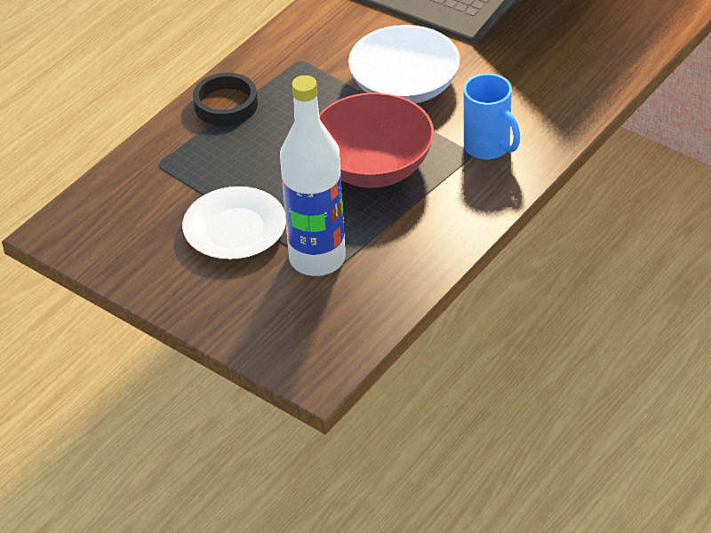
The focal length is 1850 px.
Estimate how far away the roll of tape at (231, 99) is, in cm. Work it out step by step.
Actual size: about 9.2 cm
Endpoints: (194, 99), (257, 99)
Size in pixels = 257 - 194 = 63 px
Depth = focal length * actual size / size in pixels = 1850 * 9.2 / 63 = 270.2 cm
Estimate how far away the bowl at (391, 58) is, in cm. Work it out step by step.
Actual size: about 15.6 cm
Endpoints: (351, 50), (455, 72)
Size in pixels = sqrt((455 - 351)^2 + (72 - 50)^2) = 106 px
Depth = focal length * actual size / size in pixels = 1850 * 15.6 / 106 = 272.3 cm
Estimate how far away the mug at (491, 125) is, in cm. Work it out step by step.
Actual size: about 11.8 cm
Endpoints: (491, 74), (491, 158)
Size in pixels = 158 - 74 = 84 px
Depth = focal length * actual size / size in pixels = 1850 * 11.8 / 84 = 259.9 cm
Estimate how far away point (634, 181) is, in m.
3.486
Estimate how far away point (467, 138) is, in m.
2.597
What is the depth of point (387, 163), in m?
2.602
